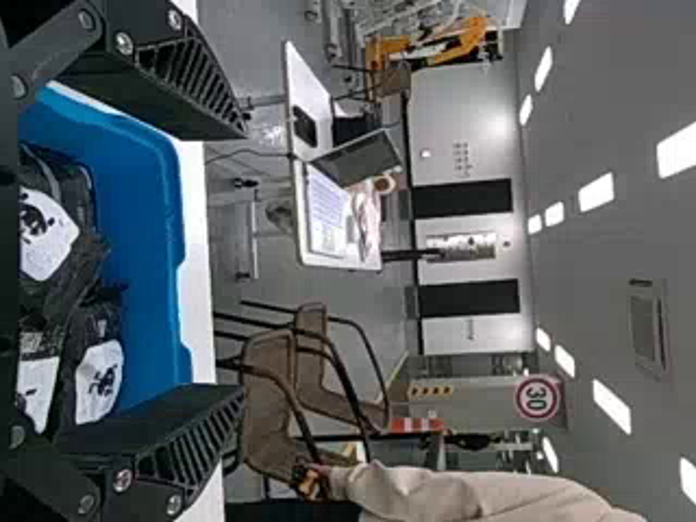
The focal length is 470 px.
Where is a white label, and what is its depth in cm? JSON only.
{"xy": [48, 229], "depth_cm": 34.7}
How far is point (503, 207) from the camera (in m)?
7.844
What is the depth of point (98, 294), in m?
0.431
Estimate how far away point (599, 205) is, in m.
5.223
